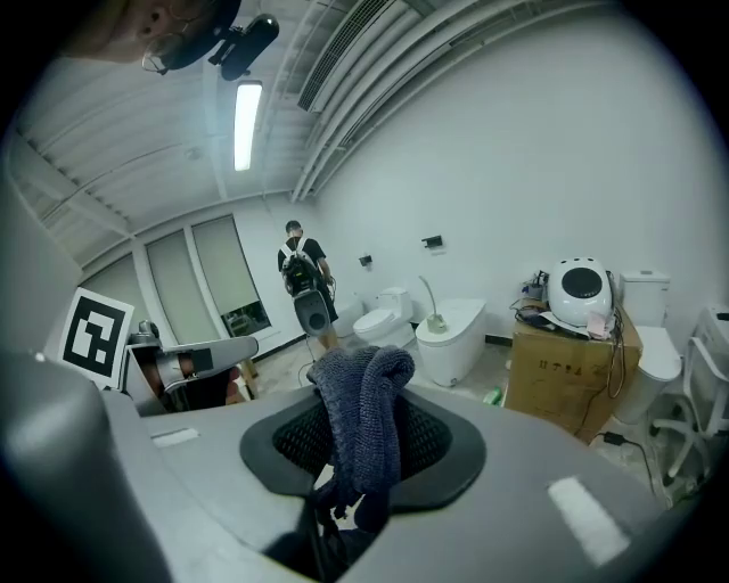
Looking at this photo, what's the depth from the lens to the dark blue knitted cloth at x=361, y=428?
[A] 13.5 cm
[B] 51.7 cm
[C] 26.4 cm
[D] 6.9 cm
[D]
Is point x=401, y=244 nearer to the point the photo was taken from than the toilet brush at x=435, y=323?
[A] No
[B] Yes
[A]
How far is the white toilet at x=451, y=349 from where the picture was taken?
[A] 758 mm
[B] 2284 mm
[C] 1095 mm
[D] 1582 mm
[C]
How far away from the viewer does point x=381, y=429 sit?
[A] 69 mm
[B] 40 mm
[A]
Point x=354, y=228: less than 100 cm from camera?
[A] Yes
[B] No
[B]
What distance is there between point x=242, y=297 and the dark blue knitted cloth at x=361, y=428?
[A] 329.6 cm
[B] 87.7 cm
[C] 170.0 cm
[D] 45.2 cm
[A]
